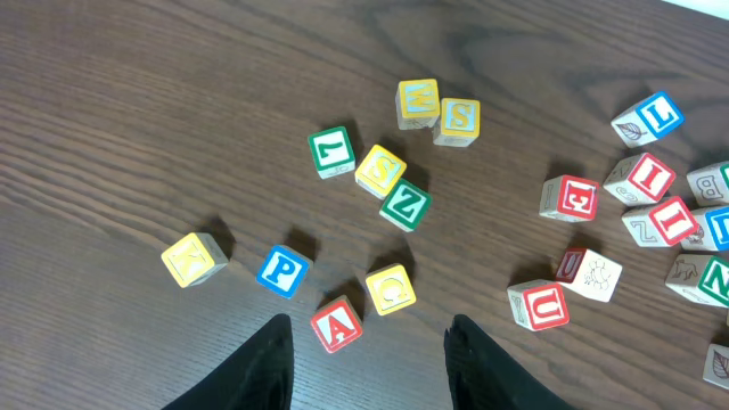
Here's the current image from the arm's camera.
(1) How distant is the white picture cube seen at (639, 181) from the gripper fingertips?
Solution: 290 mm.
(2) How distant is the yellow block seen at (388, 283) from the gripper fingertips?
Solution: 180 mm.
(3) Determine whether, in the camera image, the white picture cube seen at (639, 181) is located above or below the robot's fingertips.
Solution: Above.
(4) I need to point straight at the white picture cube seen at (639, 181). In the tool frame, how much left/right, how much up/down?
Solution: Right by 212 mm, down by 37 mm.
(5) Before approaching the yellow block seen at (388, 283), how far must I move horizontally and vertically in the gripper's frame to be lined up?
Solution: Right by 16 mm, down by 99 mm.
